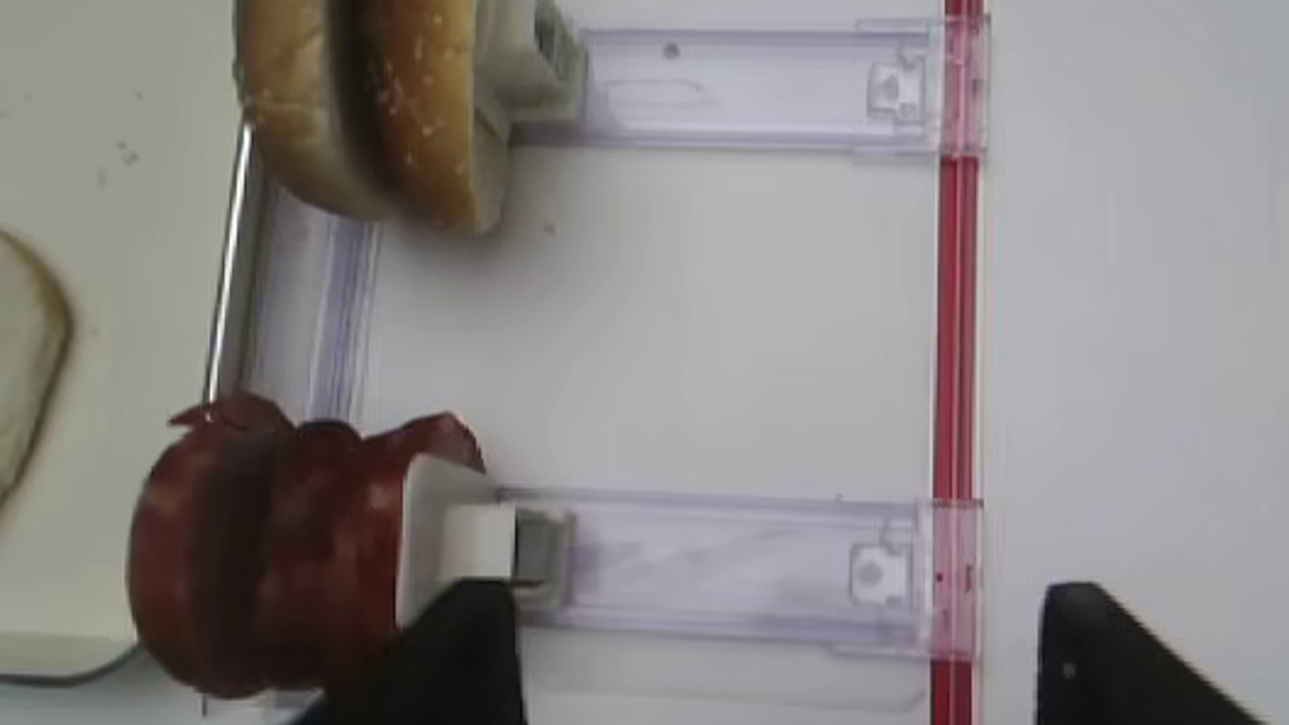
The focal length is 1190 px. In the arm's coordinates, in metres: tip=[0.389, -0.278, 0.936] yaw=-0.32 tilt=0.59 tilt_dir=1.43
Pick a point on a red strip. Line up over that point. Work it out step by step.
Red strip: pixel (955, 692)
Going straight down, the gripper lands at: (858, 624)
Gap right in the picture ≈ 0.023 m
Gap up in the picture ≈ -0.016 m
Picture right, in the arm's axes = (cos(yaw), sin(yaw)) = (cos(-0.32), sin(-0.32)) = (0.949, -0.315)
Picture up, in the arm's axes = (-sin(yaw), cos(yaw)) = (0.315, 0.949)
Move = gap right · picture right + gap up · picture up = 0.023 · (0.949, -0.315) + (-0.016) · (0.315, 0.949) = (0.017, -0.022) m
Goal = tip + move = (0.389, -0.278) + (0.017, -0.022) = (0.406, -0.300) m
Distance to move = √(0.017² + (-0.022)²) = 0.028 m
Lined up before the move (within 0.02 m)? 0.028 ≥ 0.02, so no
